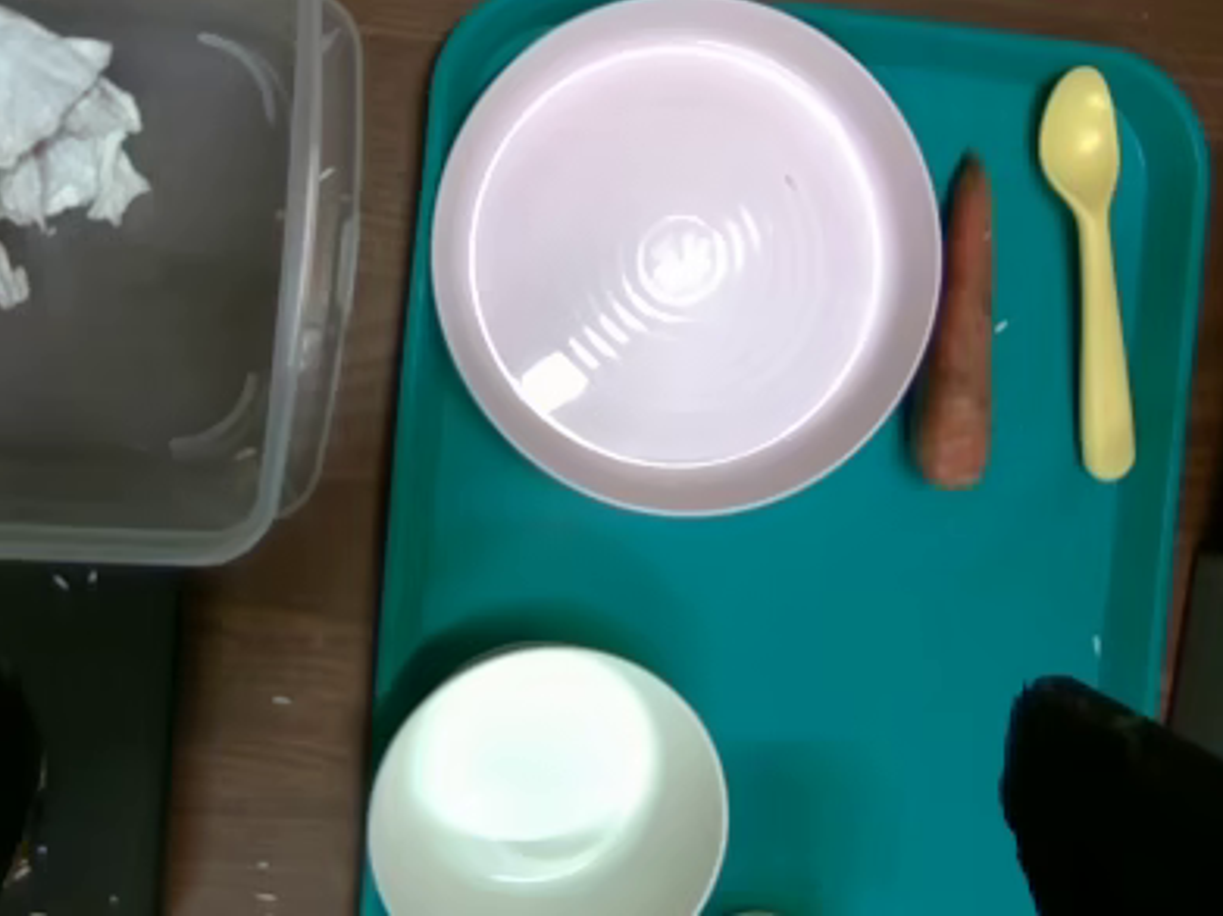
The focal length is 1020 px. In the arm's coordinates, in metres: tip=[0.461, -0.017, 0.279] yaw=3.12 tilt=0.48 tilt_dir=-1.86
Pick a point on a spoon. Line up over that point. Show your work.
Spoon: pixel (1074, 135)
Spot straight below the gripper: (415, 449)
Offset right in the picture ~ 0.248 m
Offset up in the picture ~ 0.121 m
Picture right, in the arm's axes = (cos(yaw), sin(yaw)) = (cos(3.12), sin(3.12)) = (-1.000, 0.022)
Picture up, in the arm's axes = (-sin(yaw), cos(yaw)) = (-0.022, -1.000)
Move = offset right * picture right + offset up * picture up = 0.248 * (-1.000, 0.022) + 0.121 * (-0.022, -1.000) = (-0.251, -0.116) m
New position = tip + move = (0.461, -0.017) + (-0.251, -0.116) = (0.210, -0.133) m
Length of the move = sqrt((-0.251)**2 + (-0.116)**2) = 0.277 m
Already lined up (within 0.02 m)? 0.277 >= 0.02, so no
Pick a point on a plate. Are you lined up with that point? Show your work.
Plate: pixel (686, 217)
Spot straight below the gripper: (415, 449)
Offset right in the picture ~ 0.100 m
Offset up in the picture ~ 0.086 m
Picture right, in the arm's axes = (cos(yaw), sin(yaw)) = (cos(3.12), sin(3.12)) = (-1.000, 0.022)
Picture up, in the arm's axes = (-sin(yaw), cos(yaw)) = (-0.022, -1.000)
Move = offset right * picture right + offset up * picture up = 0.100 * (-1.000, 0.022) + 0.086 * (-0.022, -1.000) = (-0.102, -0.084) m
New position = tip + move = (0.461, -0.017) + (-0.102, -0.084) = (0.359, -0.101) m
Length of the move = sqrt((-0.102)**2 + (-0.084)**2) = 0.132 m
Lined up (within 0.02 m)? 0.132 >= 0.02, so no
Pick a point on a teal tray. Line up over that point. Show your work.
Teal tray: pixel (852, 614)
Spot straight below the gripper: (415, 449)
Offset right in the picture ~ 0.169 m
Offset up in the picture ~ -0.064 m
Picture right, in the arm's axes = (cos(yaw), sin(yaw)) = (cos(3.12), sin(3.12)) = (-1.000, 0.022)
Picture up, in the arm's axes = (-sin(yaw), cos(yaw)) = (-0.022, -1.000)
Move = offset right * picture right + offset up * picture up = 0.169 * (-1.000, 0.022) + (-0.064) * (-0.022, -1.000) = (-0.168, 0.068) m
New position = tip + move = (0.461, -0.017) + (-0.168, 0.068) = (0.293, 0.051) m
Length of the move = sqrt((-0.168)**2 + 0.068**2) = 0.181 m
Already lined up (within 0.02 m)? 0.181 >= 0.02, so no
